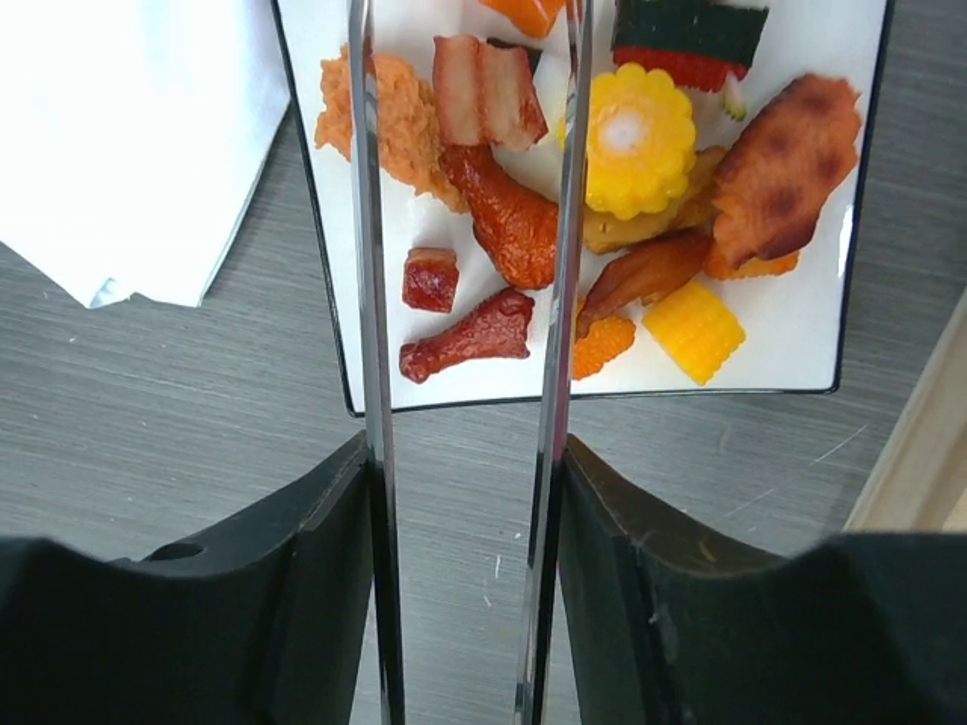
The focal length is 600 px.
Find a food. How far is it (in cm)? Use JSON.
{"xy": [491, 331], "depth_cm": 24.5}
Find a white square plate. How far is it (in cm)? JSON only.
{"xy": [790, 313], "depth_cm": 24.2}
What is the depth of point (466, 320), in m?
0.249
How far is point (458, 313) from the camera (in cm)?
25.5
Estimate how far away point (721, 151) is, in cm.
22.0
